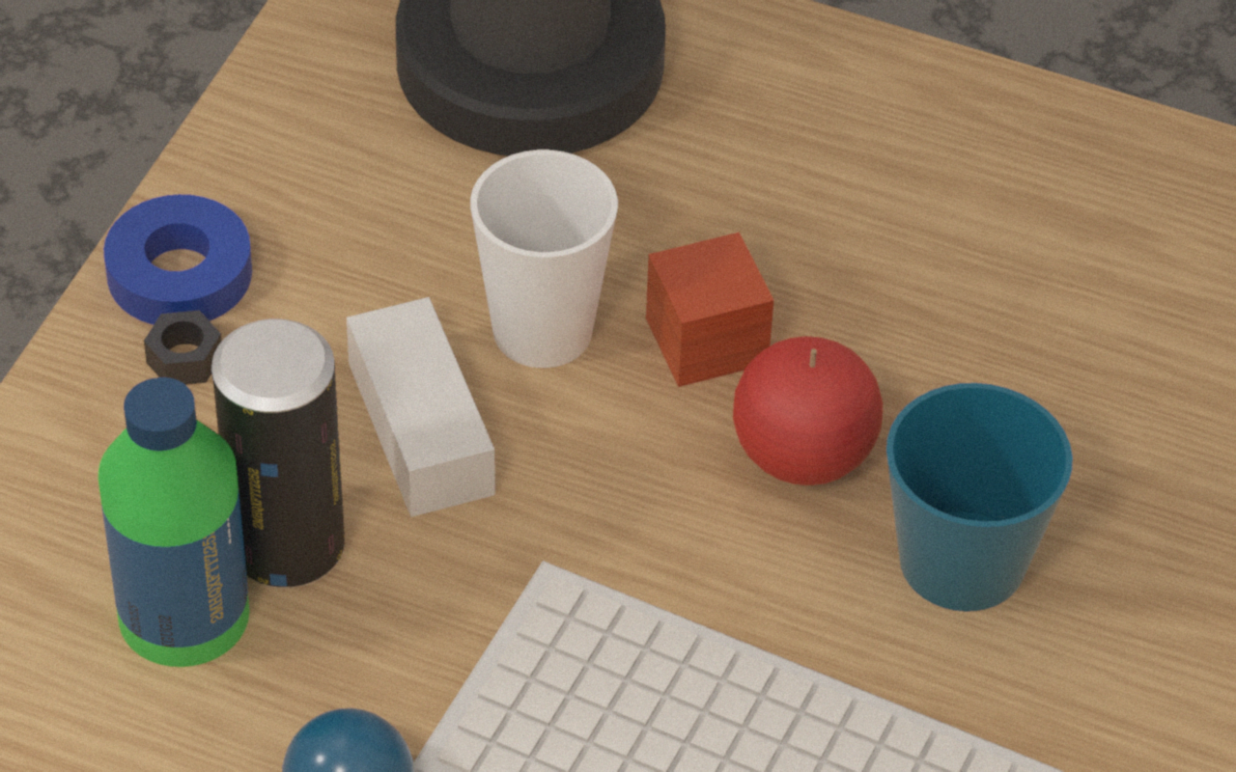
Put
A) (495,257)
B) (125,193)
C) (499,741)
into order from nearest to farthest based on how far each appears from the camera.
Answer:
(499,741) < (495,257) < (125,193)

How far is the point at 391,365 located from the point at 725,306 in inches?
6.31

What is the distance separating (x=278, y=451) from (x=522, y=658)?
145mm

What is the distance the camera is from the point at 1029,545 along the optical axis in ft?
5.18

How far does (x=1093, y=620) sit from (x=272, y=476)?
38.1cm

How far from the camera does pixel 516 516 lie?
1643 millimetres

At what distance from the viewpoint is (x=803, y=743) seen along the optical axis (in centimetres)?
154.3

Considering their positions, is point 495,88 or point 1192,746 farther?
point 495,88

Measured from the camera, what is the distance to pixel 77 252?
8.453ft

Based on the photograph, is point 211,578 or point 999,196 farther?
point 999,196

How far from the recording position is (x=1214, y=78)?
107.15 inches

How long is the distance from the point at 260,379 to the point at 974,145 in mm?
460

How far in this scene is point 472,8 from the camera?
176.7cm

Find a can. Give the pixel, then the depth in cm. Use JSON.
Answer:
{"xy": [283, 449], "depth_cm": 153.2}

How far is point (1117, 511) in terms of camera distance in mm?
1654

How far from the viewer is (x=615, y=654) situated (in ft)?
5.16

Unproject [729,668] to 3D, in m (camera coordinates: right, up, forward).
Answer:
(0.050, -0.126, 1.572)

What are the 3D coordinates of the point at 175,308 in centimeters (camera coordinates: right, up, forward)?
(-21.4, 3.8, 170.4)
